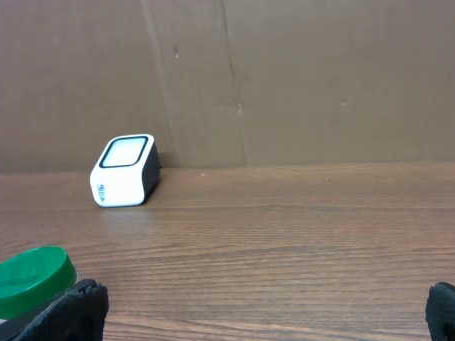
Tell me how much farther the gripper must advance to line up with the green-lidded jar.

13.4 cm.

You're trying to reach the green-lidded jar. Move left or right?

Left.

